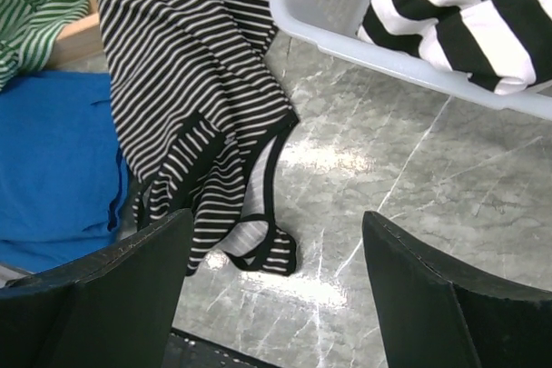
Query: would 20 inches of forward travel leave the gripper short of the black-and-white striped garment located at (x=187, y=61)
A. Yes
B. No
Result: B.
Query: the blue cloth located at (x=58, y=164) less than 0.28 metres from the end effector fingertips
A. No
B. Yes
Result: A.
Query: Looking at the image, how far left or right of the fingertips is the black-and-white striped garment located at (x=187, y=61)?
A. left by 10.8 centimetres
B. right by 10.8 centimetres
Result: A.
